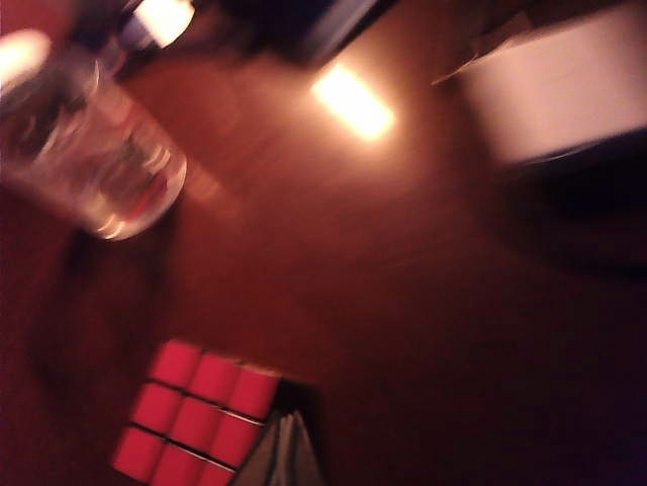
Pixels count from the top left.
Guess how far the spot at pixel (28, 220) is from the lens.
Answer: I'd say 34 centimetres.
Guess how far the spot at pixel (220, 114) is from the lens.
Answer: I'd say 33 centimetres.
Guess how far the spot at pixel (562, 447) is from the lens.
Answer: I'd say 20 centimetres.
